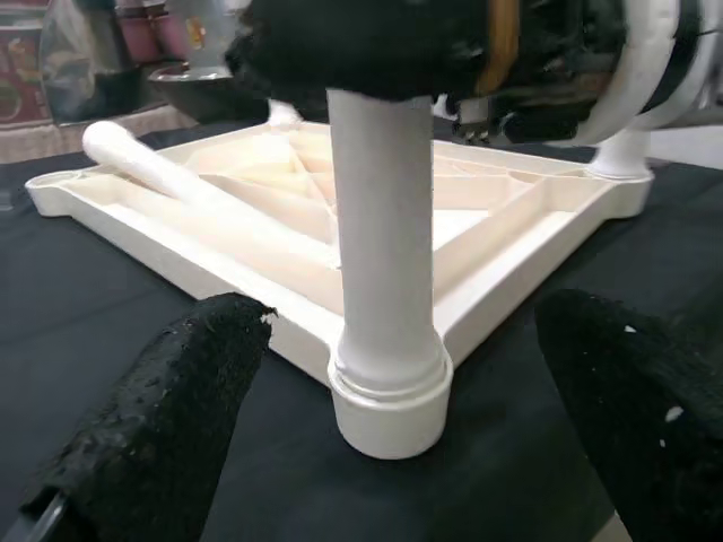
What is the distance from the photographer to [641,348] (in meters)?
0.07

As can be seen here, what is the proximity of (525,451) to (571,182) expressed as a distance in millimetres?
262

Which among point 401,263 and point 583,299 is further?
point 401,263

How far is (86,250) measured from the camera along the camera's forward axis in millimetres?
397

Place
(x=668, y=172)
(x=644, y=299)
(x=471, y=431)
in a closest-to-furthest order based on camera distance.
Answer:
(x=471, y=431)
(x=644, y=299)
(x=668, y=172)

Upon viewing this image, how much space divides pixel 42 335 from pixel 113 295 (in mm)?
51

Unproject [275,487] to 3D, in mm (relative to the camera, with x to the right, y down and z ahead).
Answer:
(-38, 88, 190)

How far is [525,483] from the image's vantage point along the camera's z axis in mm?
191

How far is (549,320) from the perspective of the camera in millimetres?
97

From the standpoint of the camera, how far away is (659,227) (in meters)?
0.38

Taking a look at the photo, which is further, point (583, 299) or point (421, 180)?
point (421, 180)

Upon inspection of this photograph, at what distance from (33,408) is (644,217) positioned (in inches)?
18.14

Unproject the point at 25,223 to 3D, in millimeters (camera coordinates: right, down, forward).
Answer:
(-341, -52, 457)

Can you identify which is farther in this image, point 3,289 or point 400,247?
point 3,289

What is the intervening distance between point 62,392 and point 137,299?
90 mm

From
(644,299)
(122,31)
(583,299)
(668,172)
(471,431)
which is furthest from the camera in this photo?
(122,31)

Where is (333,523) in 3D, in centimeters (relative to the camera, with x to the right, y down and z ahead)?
(-1.2, 9.6, 17.6)

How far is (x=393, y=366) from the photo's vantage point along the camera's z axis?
0.17m

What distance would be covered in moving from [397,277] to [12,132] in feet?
3.65

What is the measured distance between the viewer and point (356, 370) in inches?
7.00

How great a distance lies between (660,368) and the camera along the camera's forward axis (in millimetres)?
66

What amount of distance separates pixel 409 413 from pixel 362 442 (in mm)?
27

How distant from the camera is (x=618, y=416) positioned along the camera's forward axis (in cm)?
7.2
